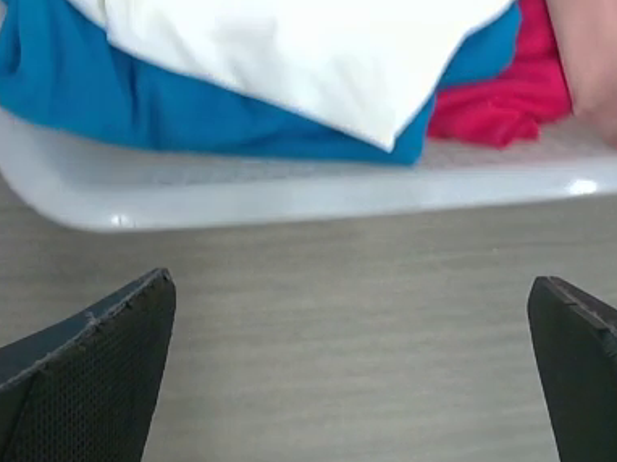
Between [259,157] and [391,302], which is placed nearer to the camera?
[259,157]

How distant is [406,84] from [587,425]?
5.67 inches

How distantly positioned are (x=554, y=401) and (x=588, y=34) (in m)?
0.177

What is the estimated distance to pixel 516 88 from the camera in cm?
25.6

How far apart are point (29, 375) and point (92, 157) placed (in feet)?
0.502

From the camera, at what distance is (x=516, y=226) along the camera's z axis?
34.1cm

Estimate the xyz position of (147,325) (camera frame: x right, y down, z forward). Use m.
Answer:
(-0.033, 0.019, 0.135)

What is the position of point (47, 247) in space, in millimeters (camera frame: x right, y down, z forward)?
(-130, 8, 333)

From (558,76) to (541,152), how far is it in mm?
36

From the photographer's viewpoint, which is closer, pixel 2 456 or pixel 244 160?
pixel 2 456

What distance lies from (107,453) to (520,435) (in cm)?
29.8

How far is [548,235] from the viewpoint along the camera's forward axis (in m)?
0.342

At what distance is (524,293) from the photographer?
346mm

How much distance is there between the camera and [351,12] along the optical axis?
0.720 feet

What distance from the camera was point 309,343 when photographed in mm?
344

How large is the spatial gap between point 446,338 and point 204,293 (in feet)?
0.436

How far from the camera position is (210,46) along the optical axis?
0.749 ft

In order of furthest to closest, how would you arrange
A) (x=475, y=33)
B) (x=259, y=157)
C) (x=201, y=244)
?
(x=201, y=244) > (x=259, y=157) > (x=475, y=33)

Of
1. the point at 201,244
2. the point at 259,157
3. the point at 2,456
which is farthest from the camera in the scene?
the point at 201,244

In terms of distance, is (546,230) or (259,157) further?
(546,230)

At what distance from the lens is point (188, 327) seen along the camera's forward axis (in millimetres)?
341

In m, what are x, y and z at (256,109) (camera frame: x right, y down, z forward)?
(-0.020, -0.048, 0.249)

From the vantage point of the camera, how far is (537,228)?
0.342m
